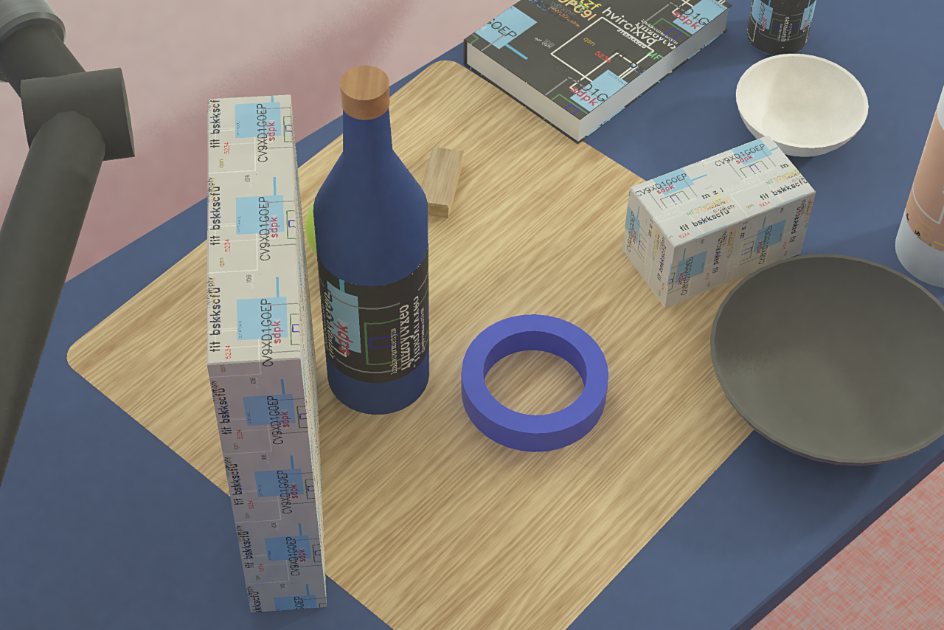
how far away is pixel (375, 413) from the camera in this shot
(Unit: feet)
4.2
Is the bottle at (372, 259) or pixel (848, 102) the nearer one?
bottle at (372, 259)
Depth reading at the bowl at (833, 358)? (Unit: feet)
4.3
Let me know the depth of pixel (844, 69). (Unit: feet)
4.8
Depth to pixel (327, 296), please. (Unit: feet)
4.0
